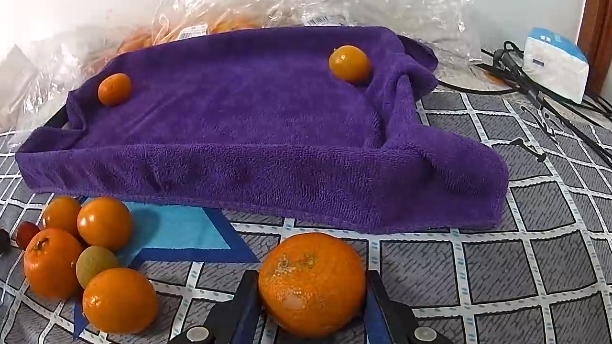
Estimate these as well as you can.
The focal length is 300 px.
**If a person has spotted the smaller orange at (114,89), is looking leftward in the picture the right advice for finding the large orange at (311,278)?**
no

**If the picture were mirrored top-to-bottom, would the large orange at (311,278) then sit nearer the bottom edge than the smaller orange at (114,89)?**
no

**With left and right reversed by mistake, which of the large orange at (311,278) or the smaller orange at (114,89) would be picked as 'the one on the left'?**
the large orange

